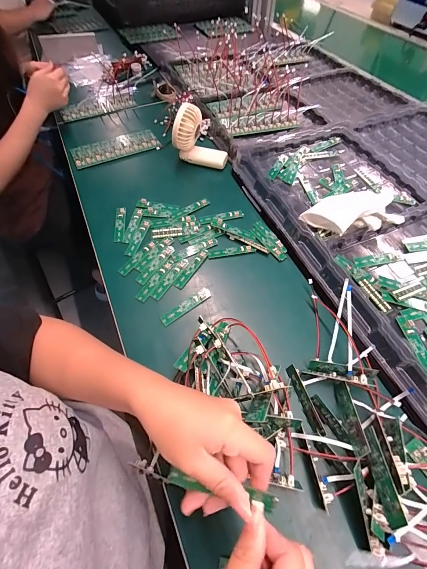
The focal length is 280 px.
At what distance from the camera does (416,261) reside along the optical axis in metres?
0.447

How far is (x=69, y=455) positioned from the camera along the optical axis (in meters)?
0.245

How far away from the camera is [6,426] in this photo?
0.731 ft

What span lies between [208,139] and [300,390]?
58.4cm

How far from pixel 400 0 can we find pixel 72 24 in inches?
53.13

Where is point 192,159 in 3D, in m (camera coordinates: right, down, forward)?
(-0.047, -0.280, 0.604)

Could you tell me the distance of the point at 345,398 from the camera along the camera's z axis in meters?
0.355

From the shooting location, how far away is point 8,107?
61.3cm

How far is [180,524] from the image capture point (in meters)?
0.304

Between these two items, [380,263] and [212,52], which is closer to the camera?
[380,263]

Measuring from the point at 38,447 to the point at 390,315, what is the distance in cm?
42.5

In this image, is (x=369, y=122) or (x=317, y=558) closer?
(x=317, y=558)

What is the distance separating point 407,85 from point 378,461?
1537mm

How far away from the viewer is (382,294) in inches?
16.28

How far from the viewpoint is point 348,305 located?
1.271 ft

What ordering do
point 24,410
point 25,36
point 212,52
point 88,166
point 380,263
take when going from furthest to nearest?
point 25,36 > point 212,52 > point 88,166 > point 380,263 > point 24,410

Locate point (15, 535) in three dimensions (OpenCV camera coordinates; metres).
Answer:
(-0.124, 0.156, 0.194)

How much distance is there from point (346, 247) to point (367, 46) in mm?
1395

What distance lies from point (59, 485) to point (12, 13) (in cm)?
148.1

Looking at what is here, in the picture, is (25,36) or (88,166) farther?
(25,36)

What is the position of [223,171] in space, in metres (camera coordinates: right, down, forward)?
(0.023, -0.254, 0.603)

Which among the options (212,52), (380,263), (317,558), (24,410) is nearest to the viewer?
(24,410)

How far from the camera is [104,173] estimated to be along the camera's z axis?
0.621 m
